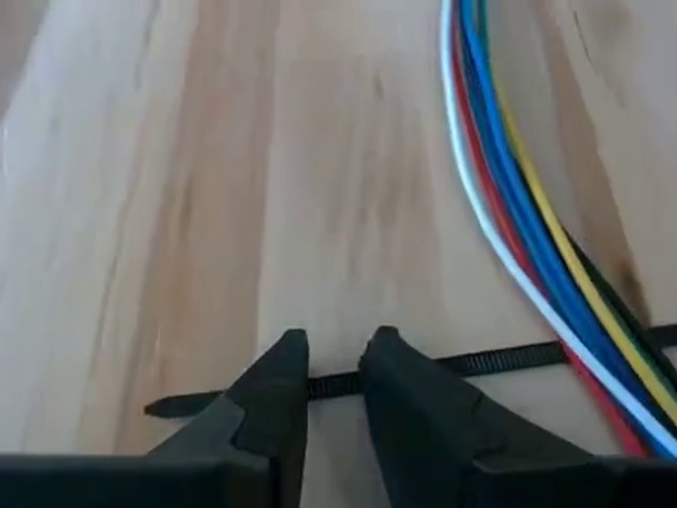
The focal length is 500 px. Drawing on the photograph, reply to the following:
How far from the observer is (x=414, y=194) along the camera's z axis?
0.116 metres

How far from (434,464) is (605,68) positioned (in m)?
0.111

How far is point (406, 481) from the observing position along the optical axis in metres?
0.077

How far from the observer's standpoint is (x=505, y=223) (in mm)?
112

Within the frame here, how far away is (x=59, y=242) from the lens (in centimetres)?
11.4

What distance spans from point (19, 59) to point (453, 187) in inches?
5.11

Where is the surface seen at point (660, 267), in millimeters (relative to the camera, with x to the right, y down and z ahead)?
(65, 3, 107)

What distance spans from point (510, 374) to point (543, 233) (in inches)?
1.23

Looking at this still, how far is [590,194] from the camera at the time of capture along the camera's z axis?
0.378 ft

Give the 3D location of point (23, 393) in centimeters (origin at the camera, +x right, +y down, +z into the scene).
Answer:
(-6.6, 2.9, 9.8)

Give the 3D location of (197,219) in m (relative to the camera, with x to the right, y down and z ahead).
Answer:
(-0.033, -0.008, 0.115)

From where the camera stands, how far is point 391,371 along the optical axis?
0.278 ft

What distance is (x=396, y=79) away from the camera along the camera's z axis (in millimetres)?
131

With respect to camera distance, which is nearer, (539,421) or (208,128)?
(539,421)

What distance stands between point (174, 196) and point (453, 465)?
8.8 cm

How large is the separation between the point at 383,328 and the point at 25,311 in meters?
0.080

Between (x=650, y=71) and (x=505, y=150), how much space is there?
0.143 feet

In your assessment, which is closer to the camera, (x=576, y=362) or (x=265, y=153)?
(x=576, y=362)

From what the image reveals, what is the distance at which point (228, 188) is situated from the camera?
11.9 cm

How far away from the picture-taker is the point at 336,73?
13.3 cm
